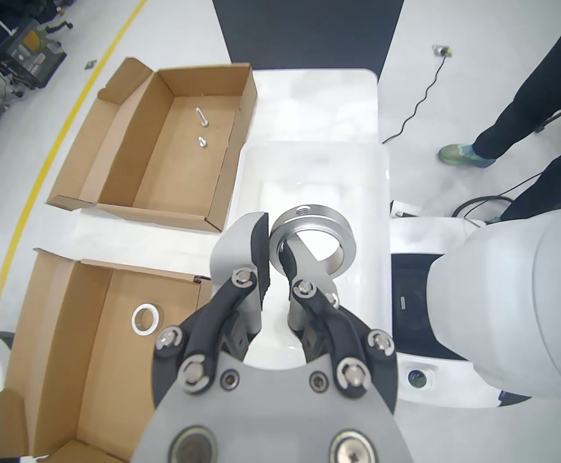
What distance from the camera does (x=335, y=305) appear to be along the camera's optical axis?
0.084 m

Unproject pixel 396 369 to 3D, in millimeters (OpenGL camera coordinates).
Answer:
(39, -44, -65)

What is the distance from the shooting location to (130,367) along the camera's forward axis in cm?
32.5

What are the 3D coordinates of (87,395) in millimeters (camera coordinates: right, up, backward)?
(-315, -272, -321)

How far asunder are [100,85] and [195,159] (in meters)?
2.137

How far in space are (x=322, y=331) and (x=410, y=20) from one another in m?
2.374

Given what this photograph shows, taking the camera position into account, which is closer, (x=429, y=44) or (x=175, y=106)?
(x=175, y=106)

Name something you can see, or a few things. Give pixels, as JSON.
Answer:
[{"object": "shallow clear tray", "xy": [371, 175]}, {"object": "white ring", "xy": [147, 318]}, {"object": "silver metal ring", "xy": [312, 240]}]

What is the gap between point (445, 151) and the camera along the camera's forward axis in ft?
3.367

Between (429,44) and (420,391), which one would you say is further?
(429,44)

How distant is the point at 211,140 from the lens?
42.7 cm

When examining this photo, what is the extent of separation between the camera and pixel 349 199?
354 mm

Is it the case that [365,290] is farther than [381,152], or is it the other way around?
[365,290]

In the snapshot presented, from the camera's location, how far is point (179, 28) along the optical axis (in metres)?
1.751

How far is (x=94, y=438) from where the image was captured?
0.980ft

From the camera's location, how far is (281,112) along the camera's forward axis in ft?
1.405

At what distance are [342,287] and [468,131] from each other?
4.740ft

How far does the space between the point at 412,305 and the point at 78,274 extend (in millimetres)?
875
